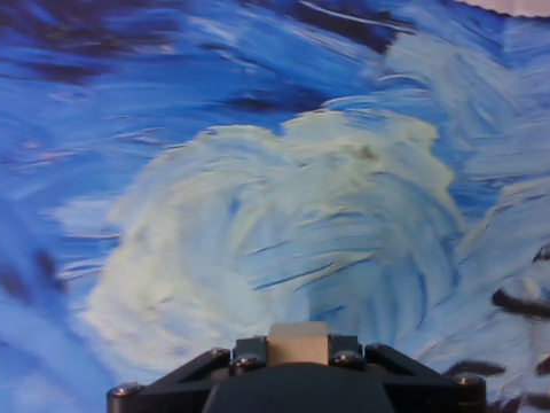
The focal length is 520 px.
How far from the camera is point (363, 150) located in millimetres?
293

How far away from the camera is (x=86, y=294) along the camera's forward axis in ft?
1.020

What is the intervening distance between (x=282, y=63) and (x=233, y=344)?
16.5cm

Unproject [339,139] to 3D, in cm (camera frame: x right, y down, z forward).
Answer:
(3.7, -3.8, 29.4)

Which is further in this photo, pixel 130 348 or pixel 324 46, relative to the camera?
pixel 130 348

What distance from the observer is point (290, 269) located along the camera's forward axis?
0.301 metres

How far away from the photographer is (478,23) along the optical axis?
0.929 ft

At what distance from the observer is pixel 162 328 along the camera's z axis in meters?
0.309

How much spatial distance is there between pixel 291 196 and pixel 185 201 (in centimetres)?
6.2

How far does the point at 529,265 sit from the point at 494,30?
135 mm

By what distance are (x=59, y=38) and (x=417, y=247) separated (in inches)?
9.28

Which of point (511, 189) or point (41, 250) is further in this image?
point (41, 250)

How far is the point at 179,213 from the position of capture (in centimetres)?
30.3

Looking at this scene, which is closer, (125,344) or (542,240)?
(542,240)

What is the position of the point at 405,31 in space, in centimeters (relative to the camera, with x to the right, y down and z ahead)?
(7.3, -9.8, 28.6)

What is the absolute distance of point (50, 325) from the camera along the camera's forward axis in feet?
1.029

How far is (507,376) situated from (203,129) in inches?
8.98

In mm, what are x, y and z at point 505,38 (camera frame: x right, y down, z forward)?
(129, -94, 283)

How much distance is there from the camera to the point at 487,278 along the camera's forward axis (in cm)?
29.5

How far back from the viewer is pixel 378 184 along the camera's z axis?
294 mm
